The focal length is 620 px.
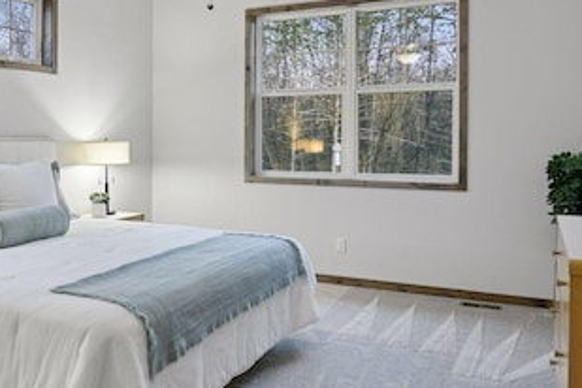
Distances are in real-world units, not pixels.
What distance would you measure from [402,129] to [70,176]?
2706 mm

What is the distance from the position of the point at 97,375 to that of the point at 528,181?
359 centimetres

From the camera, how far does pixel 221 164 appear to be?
18.7 feet

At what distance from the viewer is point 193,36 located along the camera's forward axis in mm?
5662

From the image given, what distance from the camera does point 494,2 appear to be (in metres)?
4.72

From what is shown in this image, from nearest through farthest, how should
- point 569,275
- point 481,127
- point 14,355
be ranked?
1. point 569,275
2. point 14,355
3. point 481,127

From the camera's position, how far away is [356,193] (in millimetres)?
5271

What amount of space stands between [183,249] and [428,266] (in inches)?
94.9

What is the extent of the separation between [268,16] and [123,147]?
1.76m

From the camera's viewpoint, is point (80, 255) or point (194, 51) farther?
point (194, 51)

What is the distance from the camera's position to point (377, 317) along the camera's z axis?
4479 millimetres

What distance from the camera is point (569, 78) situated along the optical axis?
4.59 meters

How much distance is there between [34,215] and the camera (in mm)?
3408

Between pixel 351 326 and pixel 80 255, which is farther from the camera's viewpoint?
pixel 351 326

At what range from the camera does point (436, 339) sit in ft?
13.3

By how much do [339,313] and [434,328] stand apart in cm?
63

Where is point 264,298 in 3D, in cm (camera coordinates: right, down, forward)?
(-15, 53, 325)

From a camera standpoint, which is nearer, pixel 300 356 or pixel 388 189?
pixel 300 356

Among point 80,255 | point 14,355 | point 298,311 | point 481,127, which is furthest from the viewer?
point 481,127

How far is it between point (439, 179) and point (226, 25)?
7.43 ft

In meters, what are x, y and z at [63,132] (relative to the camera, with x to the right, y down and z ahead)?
(-1.82, -0.48, 4.75)

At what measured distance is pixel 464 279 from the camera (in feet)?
16.4

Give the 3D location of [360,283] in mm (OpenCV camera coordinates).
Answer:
(541, 715, 5310)
